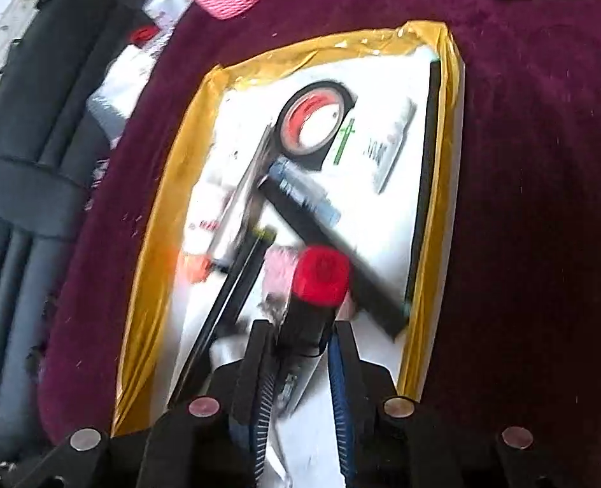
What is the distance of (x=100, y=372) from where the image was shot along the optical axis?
322 millimetres

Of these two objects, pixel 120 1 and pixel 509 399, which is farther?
pixel 120 1

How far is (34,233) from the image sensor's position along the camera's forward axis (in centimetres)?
95.2

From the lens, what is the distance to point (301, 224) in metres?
0.227

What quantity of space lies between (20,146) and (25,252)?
0.314 meters

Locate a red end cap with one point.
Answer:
(311, 297)

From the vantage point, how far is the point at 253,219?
25.6 cm

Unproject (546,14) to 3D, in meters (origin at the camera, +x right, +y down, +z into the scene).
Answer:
(0.164, -0.151, 0.190)

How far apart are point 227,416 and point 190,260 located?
203mm

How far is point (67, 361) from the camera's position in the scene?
0.361m

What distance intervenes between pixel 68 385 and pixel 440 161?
411 millimetres

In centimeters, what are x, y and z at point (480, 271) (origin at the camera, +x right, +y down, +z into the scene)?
(9.0, 1.4, 18.1)

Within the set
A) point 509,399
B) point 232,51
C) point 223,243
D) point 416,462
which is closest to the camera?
point 416,462

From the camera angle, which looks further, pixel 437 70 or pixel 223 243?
pixel 223 243

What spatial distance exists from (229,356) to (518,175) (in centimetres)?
18.9

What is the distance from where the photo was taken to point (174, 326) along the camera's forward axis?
0.888 feet

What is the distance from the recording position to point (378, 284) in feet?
0.613

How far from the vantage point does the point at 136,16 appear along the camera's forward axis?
106.3cm
